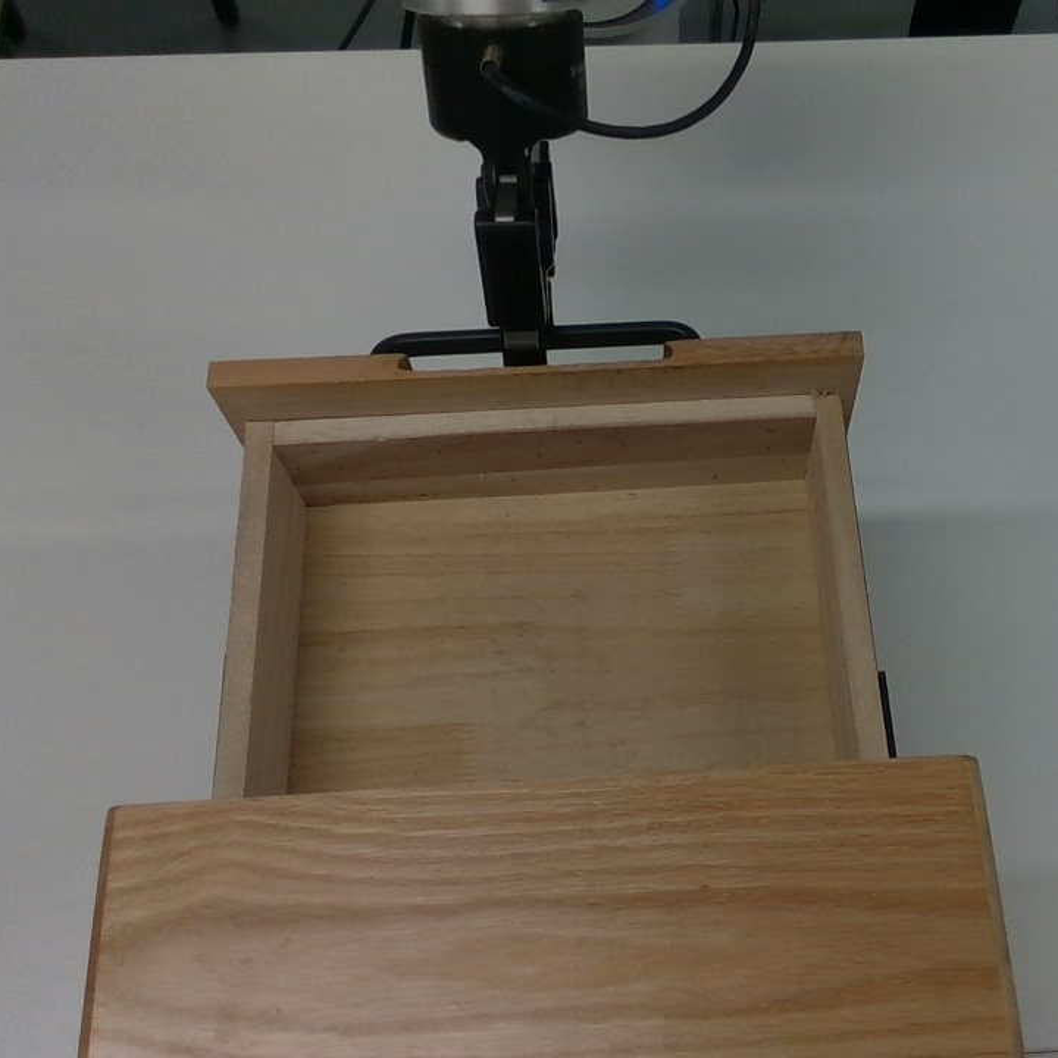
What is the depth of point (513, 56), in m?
0.58
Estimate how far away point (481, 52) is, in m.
0.57
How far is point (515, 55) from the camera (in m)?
0.58
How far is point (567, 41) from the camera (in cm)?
58.8
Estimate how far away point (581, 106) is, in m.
0.61
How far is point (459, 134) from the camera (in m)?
0.60
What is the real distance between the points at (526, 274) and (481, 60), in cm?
9.4
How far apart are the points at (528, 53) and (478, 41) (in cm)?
2.2
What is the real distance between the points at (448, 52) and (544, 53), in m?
0.04
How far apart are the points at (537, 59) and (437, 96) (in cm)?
5.1
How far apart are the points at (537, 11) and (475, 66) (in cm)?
3.7
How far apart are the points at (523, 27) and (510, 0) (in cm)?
5.5
